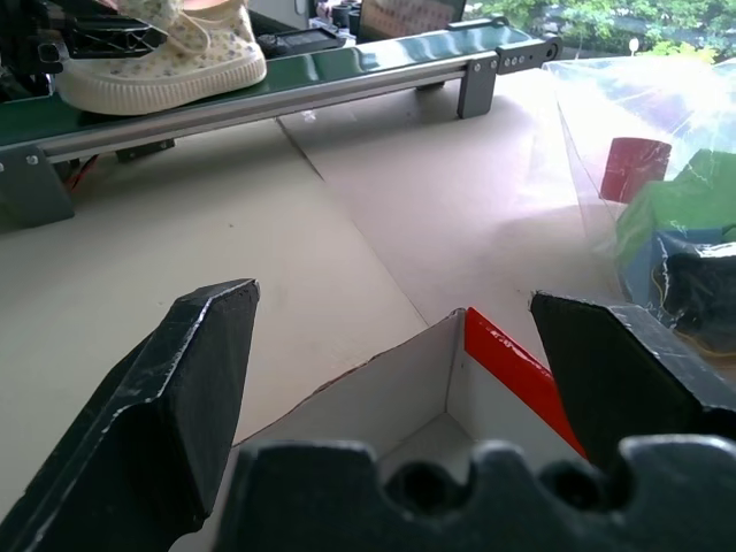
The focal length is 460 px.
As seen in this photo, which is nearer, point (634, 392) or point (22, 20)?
point (634, 392)

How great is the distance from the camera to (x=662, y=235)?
0.281 meters

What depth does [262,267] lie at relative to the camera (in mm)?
329

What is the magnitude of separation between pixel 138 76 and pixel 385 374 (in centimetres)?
33.1

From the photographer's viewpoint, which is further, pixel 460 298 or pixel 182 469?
pixel 460 298

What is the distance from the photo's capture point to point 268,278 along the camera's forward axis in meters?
0.319

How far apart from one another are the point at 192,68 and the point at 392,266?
242 millimetres

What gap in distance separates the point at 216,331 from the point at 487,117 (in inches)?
19.79

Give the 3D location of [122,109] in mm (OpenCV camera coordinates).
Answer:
(-199, -138, 372)

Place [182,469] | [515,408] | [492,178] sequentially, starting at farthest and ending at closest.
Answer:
[492,178] > [515,408] > [182,469]

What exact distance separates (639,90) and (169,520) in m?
0.382

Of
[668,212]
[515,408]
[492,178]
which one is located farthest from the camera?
[492,178]

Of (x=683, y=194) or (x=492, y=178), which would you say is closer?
(x=683, y=194)

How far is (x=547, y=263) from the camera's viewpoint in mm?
339

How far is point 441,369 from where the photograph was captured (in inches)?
8.51

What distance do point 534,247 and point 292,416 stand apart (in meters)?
0.252

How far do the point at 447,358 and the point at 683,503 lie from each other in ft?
0.546

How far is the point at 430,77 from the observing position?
0.461 m

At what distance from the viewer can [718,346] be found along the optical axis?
0.264 m

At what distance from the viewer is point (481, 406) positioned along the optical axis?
0.212 metres

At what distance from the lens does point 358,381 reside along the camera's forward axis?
18.5 centimetres

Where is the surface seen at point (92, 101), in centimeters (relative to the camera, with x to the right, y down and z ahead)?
(-21.8, -14.1, 36.2)

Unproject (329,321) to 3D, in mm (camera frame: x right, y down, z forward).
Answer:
(-21, 28, 291)
